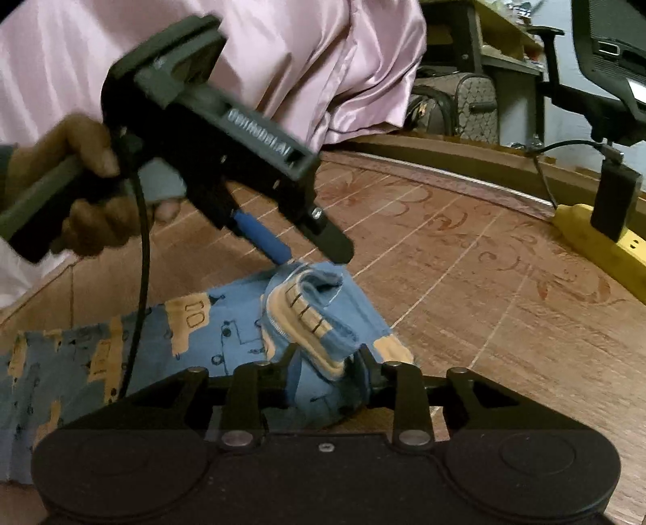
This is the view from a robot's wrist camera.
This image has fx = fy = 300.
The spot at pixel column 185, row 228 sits 40 centimetres from the camera.
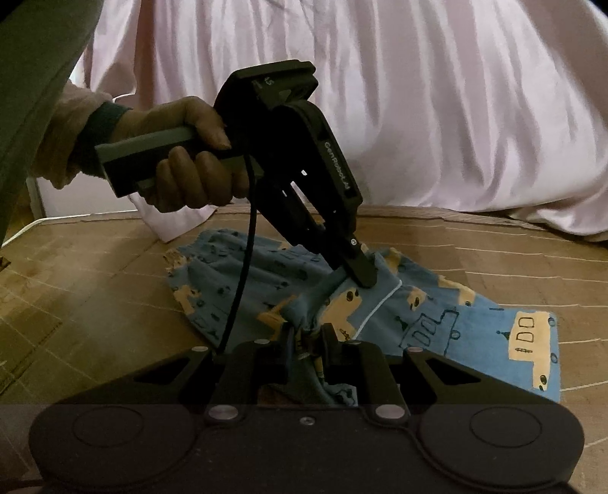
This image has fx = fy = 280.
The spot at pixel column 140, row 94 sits 45 centimetres from the camera.
